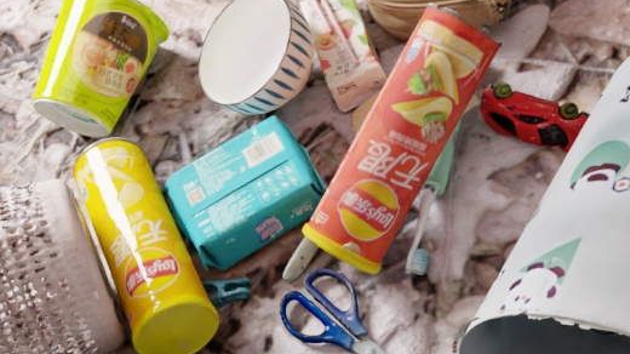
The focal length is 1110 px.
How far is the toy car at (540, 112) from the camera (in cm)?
93.1
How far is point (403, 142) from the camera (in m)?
0.87
